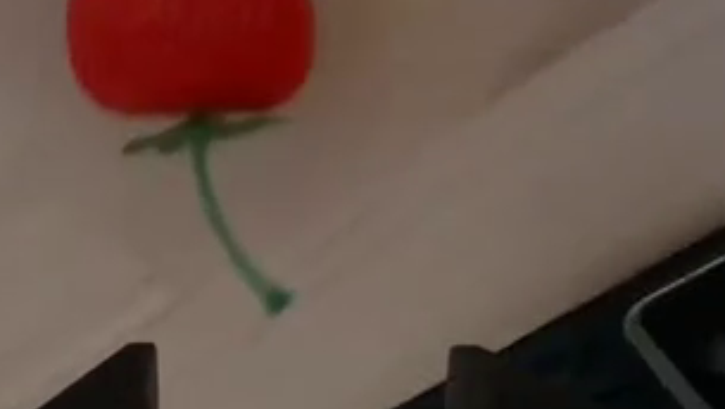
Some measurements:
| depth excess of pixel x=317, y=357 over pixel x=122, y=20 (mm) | 69 |
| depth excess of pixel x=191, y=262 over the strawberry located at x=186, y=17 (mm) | 52 |
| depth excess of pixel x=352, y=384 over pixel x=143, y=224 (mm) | 28 |
